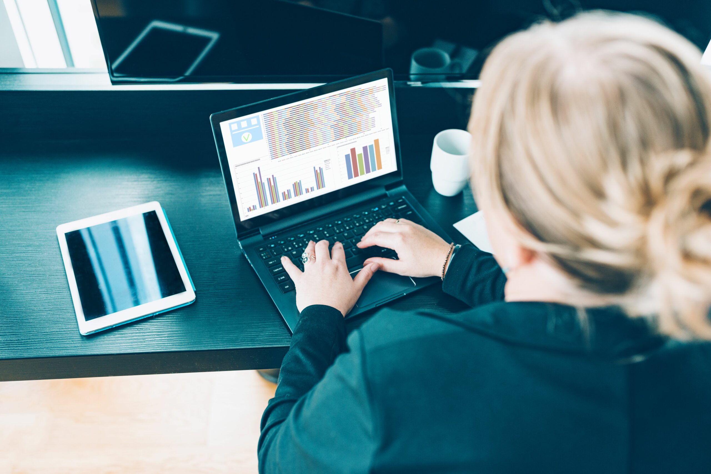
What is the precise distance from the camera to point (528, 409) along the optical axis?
0.44 m

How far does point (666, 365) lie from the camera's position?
1.52ft

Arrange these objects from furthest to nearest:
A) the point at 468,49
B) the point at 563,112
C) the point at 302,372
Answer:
1. the point at 468,49
2. the point at 302,372
3. the point at 563,112

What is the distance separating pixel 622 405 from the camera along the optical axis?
17.4 inches

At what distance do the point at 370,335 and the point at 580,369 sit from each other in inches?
8.2

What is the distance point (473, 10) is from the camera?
1.00m

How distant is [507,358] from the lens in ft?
1.51

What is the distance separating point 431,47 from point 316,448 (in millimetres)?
865

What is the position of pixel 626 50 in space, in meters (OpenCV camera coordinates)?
(0.24, -0.16, 0.42)

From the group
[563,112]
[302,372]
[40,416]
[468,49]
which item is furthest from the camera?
[40,416]

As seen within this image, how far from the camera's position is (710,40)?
3.51 feet

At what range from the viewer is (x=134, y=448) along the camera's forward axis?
4.21ft

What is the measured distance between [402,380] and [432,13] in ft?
2.63

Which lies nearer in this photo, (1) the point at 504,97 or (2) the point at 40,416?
(1) the point at 504,97

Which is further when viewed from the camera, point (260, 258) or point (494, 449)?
point (260, 258)

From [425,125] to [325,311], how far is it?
24.3 inches

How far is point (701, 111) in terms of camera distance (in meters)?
0.41

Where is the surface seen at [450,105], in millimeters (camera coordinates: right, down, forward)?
(229, -317, 1155)

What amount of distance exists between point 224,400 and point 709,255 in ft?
4.17

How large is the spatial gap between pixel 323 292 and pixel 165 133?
1.99 feet

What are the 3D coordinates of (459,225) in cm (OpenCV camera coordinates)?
(22, -2, 101)

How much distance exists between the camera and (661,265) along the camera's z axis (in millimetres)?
410

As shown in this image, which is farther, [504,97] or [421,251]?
[421,251]
